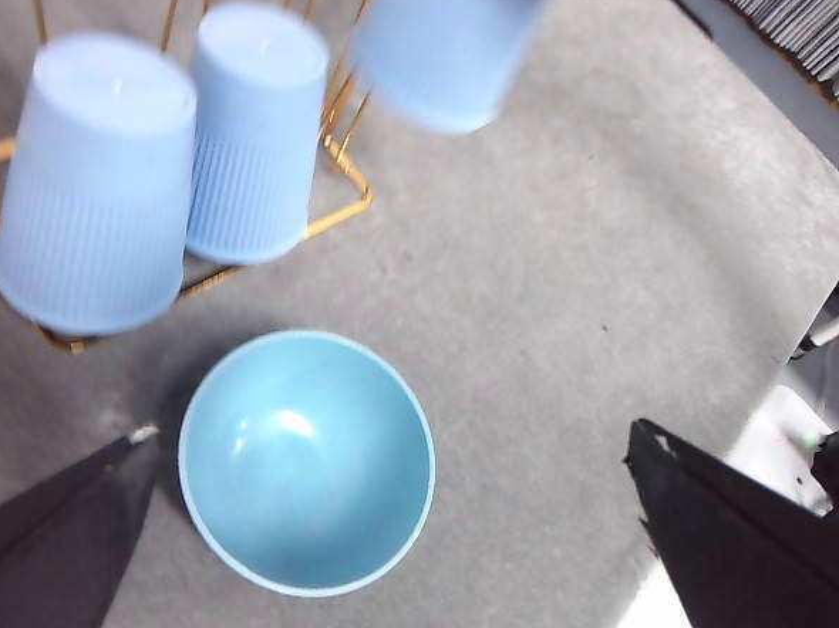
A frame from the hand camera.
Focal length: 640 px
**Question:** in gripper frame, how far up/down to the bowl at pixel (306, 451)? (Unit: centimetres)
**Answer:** It's 12.9 cm down in the gripper's frame.

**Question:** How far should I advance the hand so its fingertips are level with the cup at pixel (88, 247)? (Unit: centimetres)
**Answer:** It's 14.4 cm.

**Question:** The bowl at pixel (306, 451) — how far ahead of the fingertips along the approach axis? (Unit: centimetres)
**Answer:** The bowl at pixel (306, 451): 18.4 cm.

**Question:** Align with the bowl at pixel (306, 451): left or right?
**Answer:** Left, I think.

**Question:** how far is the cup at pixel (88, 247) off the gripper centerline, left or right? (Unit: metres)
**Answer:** It comes to 0.123 m to the left.

